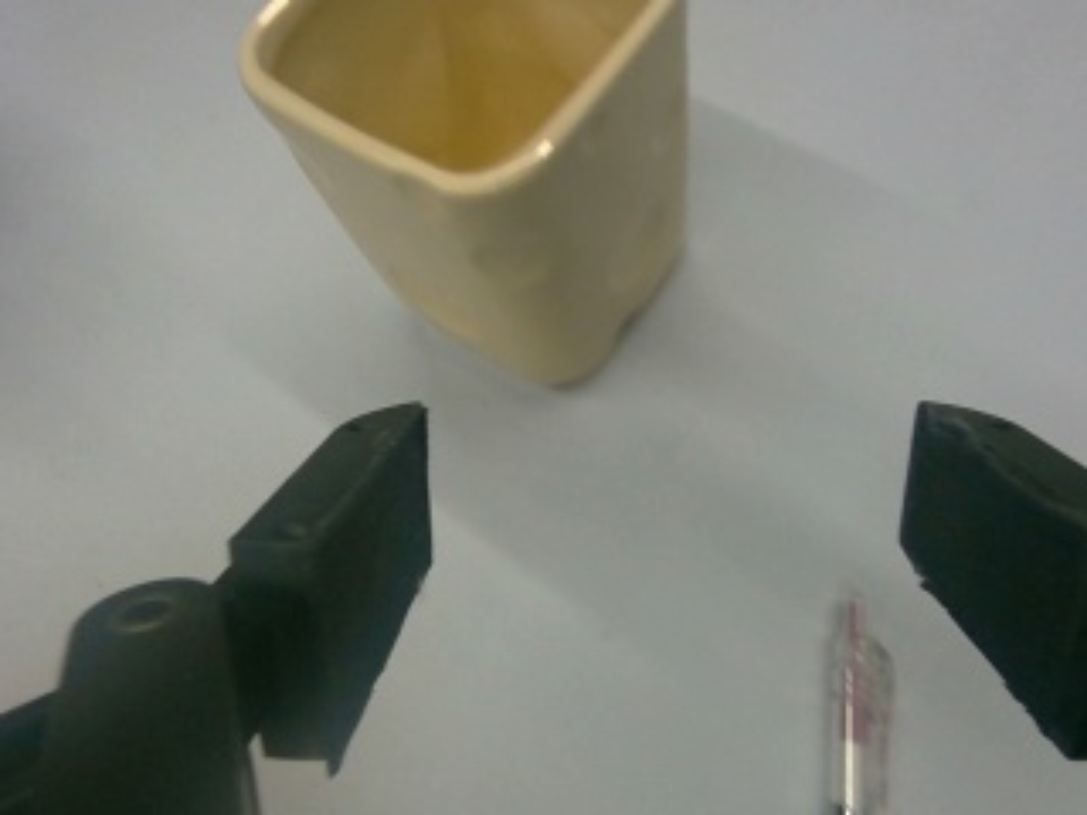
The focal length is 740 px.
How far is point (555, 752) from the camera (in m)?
0.210
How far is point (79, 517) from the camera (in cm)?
25.7
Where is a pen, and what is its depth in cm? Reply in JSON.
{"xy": [857, 711], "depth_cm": 20.3}
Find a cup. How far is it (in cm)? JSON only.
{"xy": [494, 188], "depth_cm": 14.3}
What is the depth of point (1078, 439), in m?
0.222
